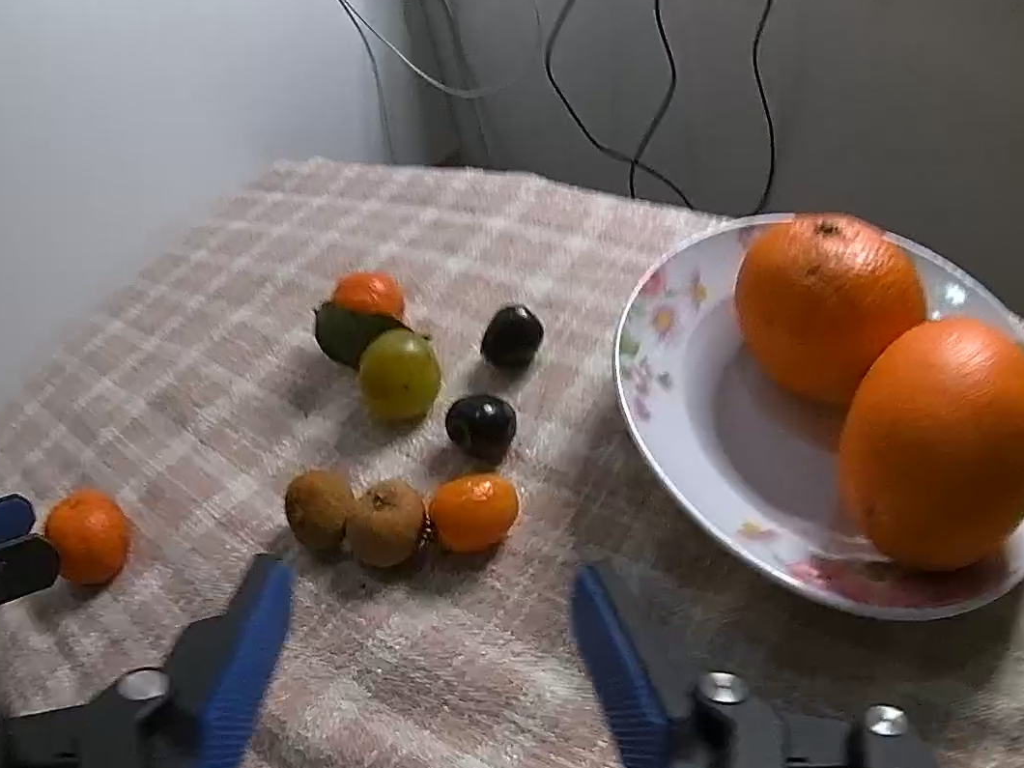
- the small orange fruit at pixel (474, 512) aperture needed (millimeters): 30
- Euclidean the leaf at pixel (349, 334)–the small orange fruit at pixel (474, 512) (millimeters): 108
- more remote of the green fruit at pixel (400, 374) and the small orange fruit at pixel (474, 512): green fruit
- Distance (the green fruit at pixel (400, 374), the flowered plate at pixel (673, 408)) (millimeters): 102
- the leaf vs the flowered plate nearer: flowered plate
